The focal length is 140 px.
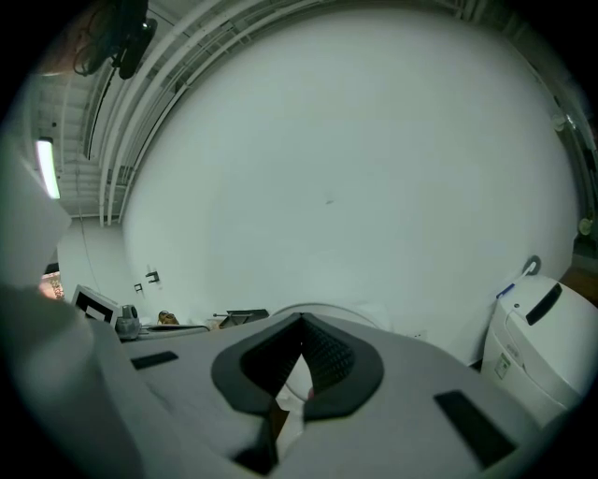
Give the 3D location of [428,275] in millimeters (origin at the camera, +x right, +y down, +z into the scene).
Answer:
(433, 114, 378)

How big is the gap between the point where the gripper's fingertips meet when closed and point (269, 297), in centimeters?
53.0

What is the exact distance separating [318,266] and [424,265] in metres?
0.371

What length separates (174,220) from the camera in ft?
2.602

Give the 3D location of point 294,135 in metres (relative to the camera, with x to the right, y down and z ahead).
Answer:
(-0.025, -0.413, 0.470)

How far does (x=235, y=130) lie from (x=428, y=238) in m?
0.931

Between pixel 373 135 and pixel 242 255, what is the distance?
702 mm

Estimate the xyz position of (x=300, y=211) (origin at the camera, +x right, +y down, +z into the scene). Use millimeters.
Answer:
(-3, -107, 498)

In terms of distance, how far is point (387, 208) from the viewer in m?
0.405

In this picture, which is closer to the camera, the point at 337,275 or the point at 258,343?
the point at 258,343

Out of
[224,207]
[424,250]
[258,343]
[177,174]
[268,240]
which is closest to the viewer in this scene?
[258,343]

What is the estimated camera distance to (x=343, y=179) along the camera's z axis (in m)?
0.438

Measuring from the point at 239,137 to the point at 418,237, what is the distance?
84.4cm

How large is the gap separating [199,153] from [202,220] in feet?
1.350

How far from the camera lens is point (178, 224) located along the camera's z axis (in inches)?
30.42

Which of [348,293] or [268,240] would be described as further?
[268,240]

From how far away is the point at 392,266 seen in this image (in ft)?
1.367

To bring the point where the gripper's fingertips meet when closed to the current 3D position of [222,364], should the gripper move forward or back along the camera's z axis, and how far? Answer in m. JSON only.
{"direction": "back", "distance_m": 0.063}

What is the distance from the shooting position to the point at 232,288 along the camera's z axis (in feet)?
2.143

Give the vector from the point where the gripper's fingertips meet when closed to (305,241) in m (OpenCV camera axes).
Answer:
(0.021, -0.053, 0.398)

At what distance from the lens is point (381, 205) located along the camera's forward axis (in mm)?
409

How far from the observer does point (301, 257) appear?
515 mm

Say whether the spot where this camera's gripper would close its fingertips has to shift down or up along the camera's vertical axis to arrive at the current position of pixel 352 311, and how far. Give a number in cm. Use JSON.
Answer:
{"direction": "down", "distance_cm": 8.4}

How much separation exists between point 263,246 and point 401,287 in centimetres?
53.9

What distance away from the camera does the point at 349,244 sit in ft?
1.495

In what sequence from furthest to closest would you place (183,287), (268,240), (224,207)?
(183,287) > (224,207) > (268,240)

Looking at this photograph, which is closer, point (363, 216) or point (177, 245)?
point (363, 216)
